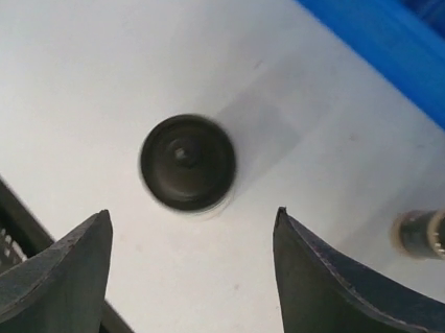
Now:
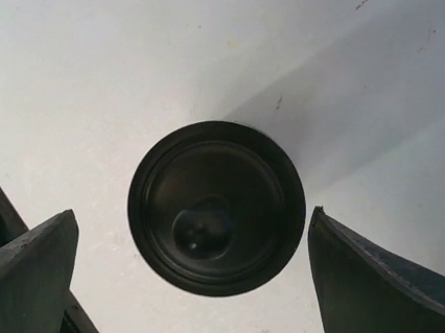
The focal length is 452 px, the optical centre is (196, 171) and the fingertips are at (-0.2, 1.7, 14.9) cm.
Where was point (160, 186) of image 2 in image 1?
[153, 172]
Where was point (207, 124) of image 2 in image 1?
[180, 117]
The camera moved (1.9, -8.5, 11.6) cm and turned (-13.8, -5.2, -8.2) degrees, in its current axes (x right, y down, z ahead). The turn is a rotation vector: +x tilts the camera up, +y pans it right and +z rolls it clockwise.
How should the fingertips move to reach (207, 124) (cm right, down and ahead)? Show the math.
Match in image 1: (180, 117)
Lens distortion: small
With the camera's turn undone = (180, 117) rotated by (13.8, 5.2, 8.2) degrees = (238, 2)
Shift in y = 2 - 124 = -122 px
Pixels from centre = 2 - 171 = -169 px
Depth = (focal length · move down - pixels from centre · move ahead) / shift = (452 · (-8.5) - (-169) · 11.6) / (-122) = (-3842 - (-1960.4)) / (-122) = -1881.6 / (-122) = 15.4 cm
Right of the camera = (x - centre x) · depth / focal length = (207 - 196) · 15.4 / 452 = 0.4 cm
Down from the camera = (y - centre y) · depth / focal length = (124 - 171) · 15.4 / 452 = -1.6 cm
Offset = (right, down, depth) - fingertips = (0.4, -1.6, 15.4) - (-0.2, 1.7, 14.9) = (0.6, -3.3, 0.5) cm
Would the fingertips close on that exact spot? no
